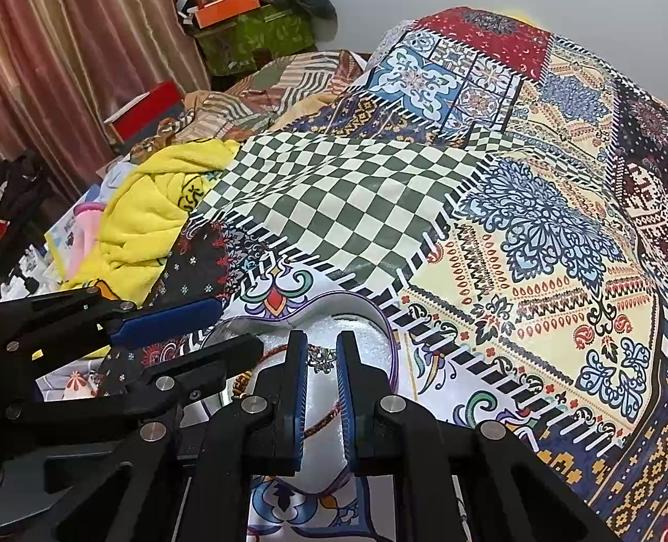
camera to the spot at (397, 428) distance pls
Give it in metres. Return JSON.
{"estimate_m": 0.07}
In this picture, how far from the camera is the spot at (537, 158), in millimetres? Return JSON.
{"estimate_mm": 272}
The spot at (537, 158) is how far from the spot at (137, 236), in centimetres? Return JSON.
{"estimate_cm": 48}
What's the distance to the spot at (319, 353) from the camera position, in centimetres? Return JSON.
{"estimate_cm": 16}
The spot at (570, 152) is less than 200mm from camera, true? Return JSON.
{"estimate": false}
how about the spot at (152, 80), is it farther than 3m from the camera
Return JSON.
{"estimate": false}
